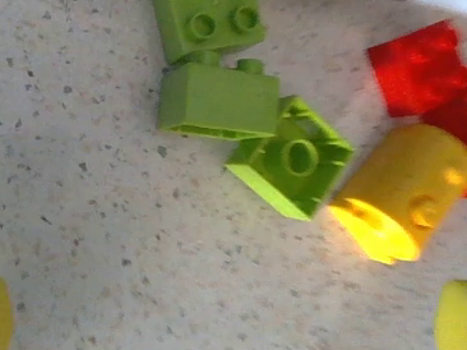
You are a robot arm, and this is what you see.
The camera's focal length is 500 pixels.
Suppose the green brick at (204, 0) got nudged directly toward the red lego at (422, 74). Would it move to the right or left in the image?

right

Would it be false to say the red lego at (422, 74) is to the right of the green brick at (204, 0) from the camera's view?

no

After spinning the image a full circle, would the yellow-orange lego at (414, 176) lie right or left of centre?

right

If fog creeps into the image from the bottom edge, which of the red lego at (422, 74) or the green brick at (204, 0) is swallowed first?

the red lego

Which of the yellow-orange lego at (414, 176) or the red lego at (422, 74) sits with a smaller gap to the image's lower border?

the yellow-orange lego

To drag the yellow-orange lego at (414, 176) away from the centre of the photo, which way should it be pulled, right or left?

right

